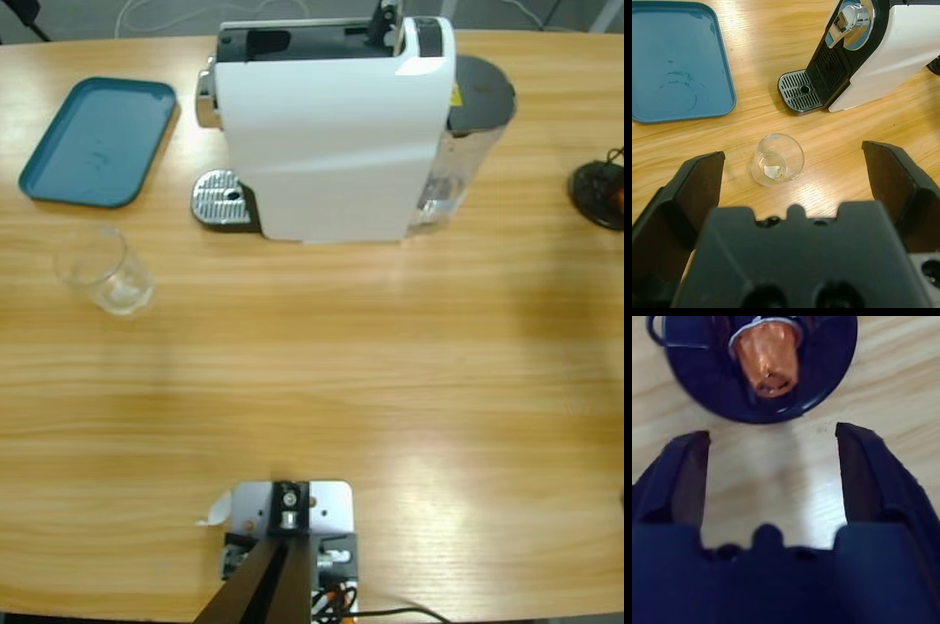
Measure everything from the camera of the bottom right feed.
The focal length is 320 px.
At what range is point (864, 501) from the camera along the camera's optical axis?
0.289ft

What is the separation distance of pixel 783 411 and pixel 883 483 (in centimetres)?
10.7

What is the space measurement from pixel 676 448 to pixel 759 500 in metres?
0.096

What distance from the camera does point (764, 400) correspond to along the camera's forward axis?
17.7 centimetres

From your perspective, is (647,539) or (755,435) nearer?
(647,539)

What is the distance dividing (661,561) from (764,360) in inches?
4.44

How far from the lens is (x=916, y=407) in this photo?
0.618 feet

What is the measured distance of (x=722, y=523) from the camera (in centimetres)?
18.0

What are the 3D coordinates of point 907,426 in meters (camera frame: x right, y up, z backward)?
(0.069, 0.025, -0.188)

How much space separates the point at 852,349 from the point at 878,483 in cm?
12.4

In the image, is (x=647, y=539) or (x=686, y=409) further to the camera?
(x=686, y=409)

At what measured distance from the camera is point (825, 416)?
0.186 m

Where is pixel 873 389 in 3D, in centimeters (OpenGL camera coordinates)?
(5.0, 4.7, -18.8)

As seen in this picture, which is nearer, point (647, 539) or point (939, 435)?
point (647, 539)

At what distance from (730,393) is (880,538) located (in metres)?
0.138

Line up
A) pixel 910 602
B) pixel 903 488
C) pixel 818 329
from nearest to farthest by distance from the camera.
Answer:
pixel 910 602, pixel 903 488, pixel 818 329

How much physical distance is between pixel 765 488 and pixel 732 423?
0.137 ft

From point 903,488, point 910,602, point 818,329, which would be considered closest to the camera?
point 910,602

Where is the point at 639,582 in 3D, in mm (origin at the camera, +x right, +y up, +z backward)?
(-22, -17, -50)

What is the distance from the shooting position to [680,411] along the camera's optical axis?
0.595 feet

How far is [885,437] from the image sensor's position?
0.613 feet

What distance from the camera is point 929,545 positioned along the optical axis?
0.223ft

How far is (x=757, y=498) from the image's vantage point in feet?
0.595
